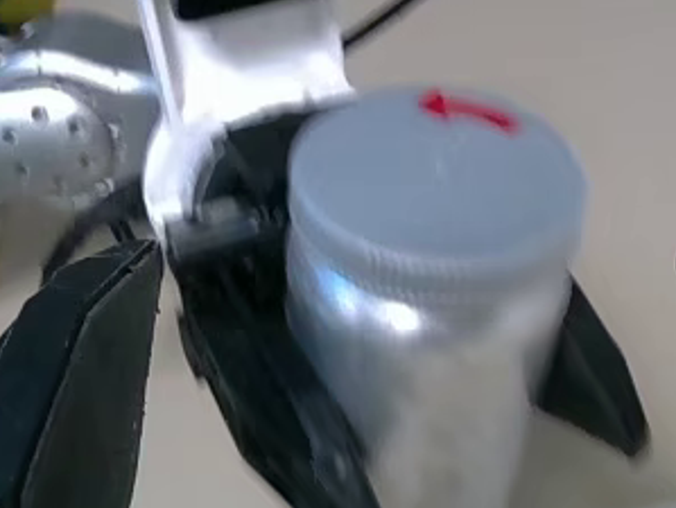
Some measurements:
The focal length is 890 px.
How far from the surface at (464,111) is the bottle located at (430,292) (millimetres)? Answer: 44
Quick one: depth of the bottle located at (430,292) (millimetres)? Answer: 146
So how far is the surface at (451,267) from the surface at (254,109) (millimetres)? Answer: 111
Identify the one closer to the camera: the surface at (376,457) or the surface at (451,267). Answer: surface at (451,267)
